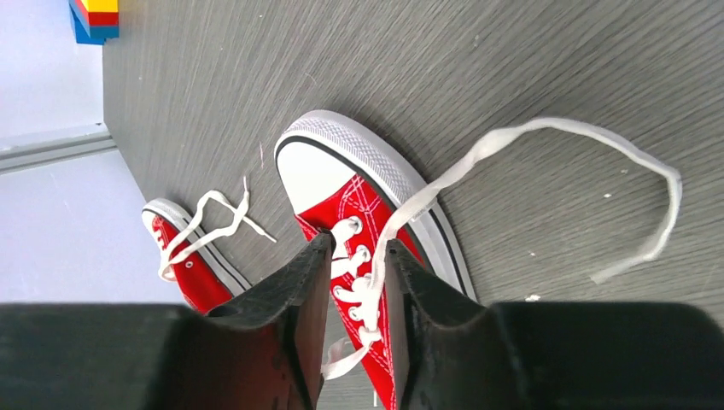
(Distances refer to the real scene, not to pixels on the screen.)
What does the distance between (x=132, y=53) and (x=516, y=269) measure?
50.3 centimetres

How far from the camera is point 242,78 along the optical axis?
30.4 centimetres

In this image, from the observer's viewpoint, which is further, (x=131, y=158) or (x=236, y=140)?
(x=131, y=158)

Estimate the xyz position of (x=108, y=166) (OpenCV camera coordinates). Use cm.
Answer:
(-49.0, -7.6, 70.0)

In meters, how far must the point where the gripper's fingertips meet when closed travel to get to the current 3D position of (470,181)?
0.077

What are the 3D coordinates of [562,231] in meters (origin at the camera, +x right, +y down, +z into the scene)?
(0.090, 0.012, 0.166)

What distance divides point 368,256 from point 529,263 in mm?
82

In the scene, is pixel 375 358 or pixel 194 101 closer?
pixel 375 358

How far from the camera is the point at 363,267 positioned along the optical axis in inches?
7.97

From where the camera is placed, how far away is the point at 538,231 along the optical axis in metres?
0.174

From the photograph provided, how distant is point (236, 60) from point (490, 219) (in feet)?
0.787

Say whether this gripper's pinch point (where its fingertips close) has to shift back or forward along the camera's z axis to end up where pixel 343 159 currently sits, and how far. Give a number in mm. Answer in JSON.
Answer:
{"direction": "forward", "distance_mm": 46}

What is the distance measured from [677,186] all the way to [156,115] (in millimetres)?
518

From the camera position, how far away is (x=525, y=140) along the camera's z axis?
164 millimetres

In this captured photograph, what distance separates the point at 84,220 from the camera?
2.122 ft

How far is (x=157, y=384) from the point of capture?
3.1cm

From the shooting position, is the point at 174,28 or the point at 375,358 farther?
the point at 174,28

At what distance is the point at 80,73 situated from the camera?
567 mm

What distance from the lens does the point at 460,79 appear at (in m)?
0.175

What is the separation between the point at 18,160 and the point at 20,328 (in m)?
0.815

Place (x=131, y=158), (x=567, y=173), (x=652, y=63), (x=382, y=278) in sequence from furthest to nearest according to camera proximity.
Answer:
(x=131, y=158) → (x=382, y=278) → (x=567, y=173) → (x=652, y=63)

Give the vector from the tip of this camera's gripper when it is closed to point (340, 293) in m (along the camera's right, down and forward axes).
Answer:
(-0.011, 0.036, 0.075)

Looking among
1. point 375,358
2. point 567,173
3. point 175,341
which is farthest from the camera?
point 375,358

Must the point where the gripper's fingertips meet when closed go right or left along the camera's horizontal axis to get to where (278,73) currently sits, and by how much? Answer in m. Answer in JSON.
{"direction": "left", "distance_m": 0.059}

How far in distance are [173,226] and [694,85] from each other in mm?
506

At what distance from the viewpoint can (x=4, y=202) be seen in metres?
0.600

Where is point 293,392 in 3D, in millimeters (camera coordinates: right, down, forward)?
(-14, 37, 72)
